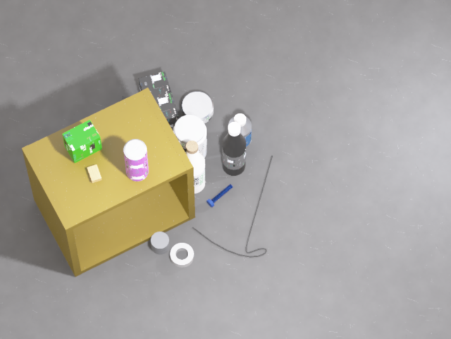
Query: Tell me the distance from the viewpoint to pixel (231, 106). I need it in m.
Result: 4.95
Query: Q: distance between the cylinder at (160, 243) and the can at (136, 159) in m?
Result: 0.42
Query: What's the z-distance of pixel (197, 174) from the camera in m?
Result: 4.75
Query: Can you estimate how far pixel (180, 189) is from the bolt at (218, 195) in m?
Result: 0.14
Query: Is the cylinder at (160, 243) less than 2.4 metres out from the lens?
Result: no
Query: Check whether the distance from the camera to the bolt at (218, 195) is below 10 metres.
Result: yes
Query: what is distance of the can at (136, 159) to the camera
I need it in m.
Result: 4.40
